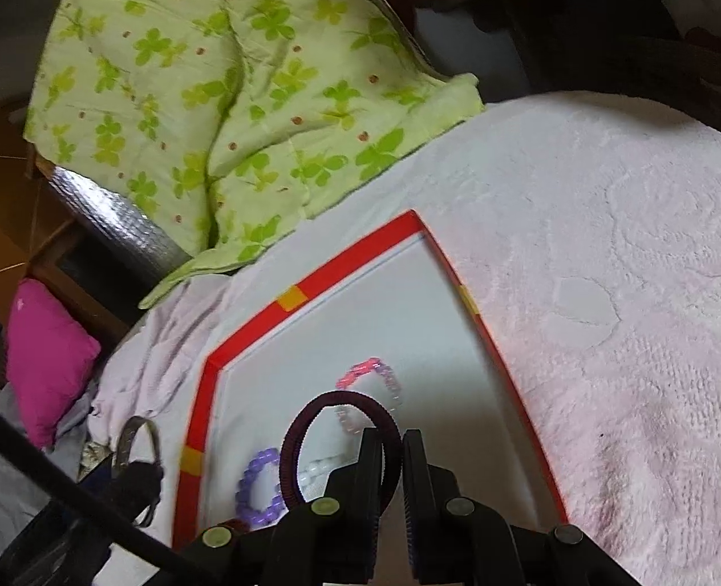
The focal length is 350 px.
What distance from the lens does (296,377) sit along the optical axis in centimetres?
26.7

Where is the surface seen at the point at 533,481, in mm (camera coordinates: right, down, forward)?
(74, 80, 122)

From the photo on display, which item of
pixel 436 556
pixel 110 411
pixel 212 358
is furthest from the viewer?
pixel 110 411

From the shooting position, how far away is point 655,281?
14.6 centimetres

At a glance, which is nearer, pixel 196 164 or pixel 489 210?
pixel 489 210

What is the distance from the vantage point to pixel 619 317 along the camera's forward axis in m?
0.150

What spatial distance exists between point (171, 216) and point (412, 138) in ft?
1.977

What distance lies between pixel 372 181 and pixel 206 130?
1.483 ft

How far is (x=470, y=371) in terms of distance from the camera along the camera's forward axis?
0.595ft

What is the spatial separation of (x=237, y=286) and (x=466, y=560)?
0.545 m

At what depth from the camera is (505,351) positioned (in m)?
0.183

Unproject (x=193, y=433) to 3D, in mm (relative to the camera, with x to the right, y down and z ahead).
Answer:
(-158, 124, 281)

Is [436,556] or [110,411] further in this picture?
[110,411]

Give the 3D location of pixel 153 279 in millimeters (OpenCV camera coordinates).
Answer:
(-655, -64, 977)

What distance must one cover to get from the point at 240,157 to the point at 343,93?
25.1cm

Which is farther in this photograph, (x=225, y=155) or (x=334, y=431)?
(x=225, y=155)

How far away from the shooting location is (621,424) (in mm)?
119

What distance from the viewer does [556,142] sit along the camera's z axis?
292 mm

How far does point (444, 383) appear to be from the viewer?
0.610ft

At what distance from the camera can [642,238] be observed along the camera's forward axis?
0.550ft

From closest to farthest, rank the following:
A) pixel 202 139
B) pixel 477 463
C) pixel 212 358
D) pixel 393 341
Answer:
pixel 477 463 < pixel 393 341 < pixel 212 358 < pixel 202 139

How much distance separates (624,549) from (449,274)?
19.7 cm

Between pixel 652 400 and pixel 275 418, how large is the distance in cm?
24.8
